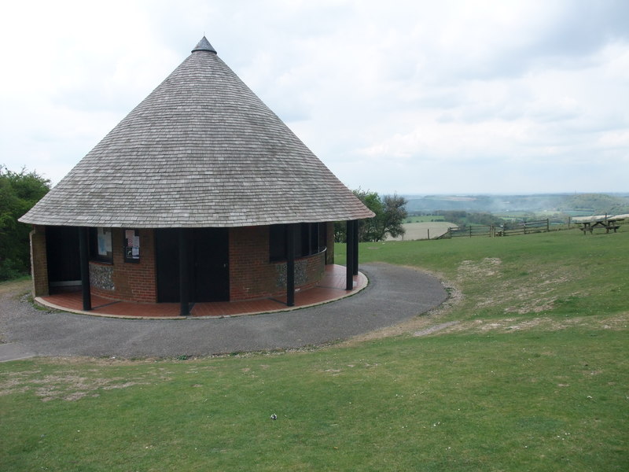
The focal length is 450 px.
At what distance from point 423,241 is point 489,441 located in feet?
98.5

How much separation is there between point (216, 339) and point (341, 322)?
3453 millimetres

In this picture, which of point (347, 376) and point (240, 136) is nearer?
point (347, 376)

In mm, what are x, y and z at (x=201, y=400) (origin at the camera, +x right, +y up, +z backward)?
(-1626, -2363, -6438)

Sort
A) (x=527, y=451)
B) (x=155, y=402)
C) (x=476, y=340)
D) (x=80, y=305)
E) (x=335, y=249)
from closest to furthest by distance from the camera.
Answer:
(x=527, y=451), (x=155, y=402), (x=476, y=340), (x=80, y=305), (x=335, y=249)

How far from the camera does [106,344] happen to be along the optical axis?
1062 centimetres

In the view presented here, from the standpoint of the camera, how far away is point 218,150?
1437 cm

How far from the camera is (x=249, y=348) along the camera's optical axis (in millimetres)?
10266

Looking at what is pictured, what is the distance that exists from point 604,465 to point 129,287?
13466mm

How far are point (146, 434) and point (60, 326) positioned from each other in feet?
27.2

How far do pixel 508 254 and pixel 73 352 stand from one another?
665 inches

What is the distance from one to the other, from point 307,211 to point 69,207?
7256mm

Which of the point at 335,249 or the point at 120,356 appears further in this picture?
the point at 335,249

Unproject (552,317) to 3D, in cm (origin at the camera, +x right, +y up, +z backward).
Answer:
(555, -190, -1041)

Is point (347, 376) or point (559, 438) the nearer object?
point (559, 438)

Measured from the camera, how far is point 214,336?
1116 cm

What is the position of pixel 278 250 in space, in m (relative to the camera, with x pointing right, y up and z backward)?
(-1.22, -0.50, -15.26)

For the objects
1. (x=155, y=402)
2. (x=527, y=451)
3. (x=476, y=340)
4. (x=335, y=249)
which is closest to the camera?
(x=527, y=451)

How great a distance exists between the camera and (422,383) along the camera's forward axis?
642 centimetres

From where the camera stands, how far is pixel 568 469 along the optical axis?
4023 mm

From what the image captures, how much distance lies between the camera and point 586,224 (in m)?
25.0

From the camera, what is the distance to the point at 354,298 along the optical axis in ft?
49.4

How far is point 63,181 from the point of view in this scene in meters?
15.3
